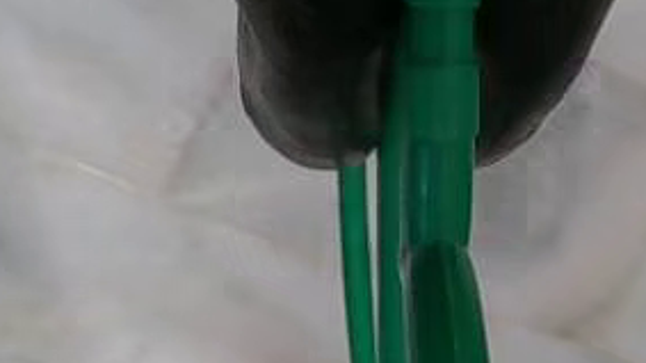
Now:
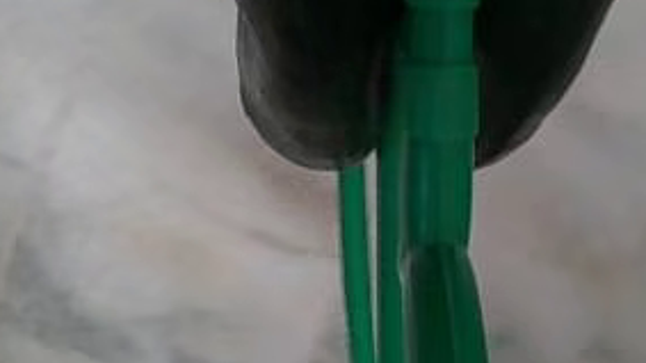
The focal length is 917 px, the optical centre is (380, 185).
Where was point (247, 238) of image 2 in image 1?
out of view
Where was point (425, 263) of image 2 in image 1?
on the gripper
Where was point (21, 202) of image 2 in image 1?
out of view
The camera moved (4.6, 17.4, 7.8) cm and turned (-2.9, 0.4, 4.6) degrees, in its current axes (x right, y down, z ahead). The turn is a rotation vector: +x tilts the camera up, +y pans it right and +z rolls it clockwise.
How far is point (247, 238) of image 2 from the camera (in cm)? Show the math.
Same point in image 1: out of view, so can't triangulate
Depth by eye ≈ 78.3 cm
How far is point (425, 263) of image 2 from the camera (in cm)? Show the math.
Same point in image 1: it moves with the camera, so can't triangulate
Depth by eye ≈ 7.0 cm
